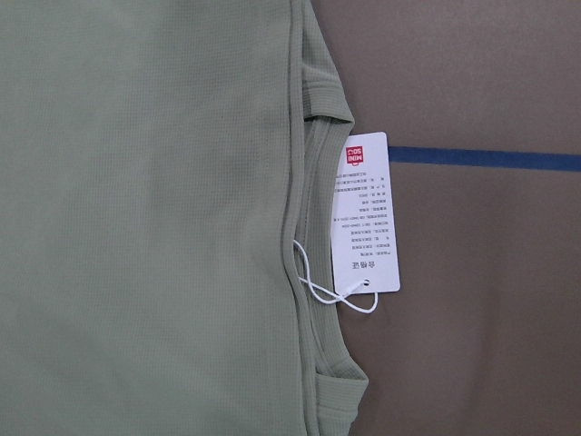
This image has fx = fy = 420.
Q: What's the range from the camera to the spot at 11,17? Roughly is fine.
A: I'd estimate 31 cm.
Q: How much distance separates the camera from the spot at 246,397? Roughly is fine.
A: Roughly 27 cm from the viewpoint.
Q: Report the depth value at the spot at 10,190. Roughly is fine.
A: 30 cm or so.
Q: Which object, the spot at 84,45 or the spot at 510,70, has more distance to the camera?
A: That would be the spot at 84,45.
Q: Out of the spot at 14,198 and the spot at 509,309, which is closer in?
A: the spot at 509,309
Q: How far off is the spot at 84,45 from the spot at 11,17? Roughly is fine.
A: Close to 7 cm.
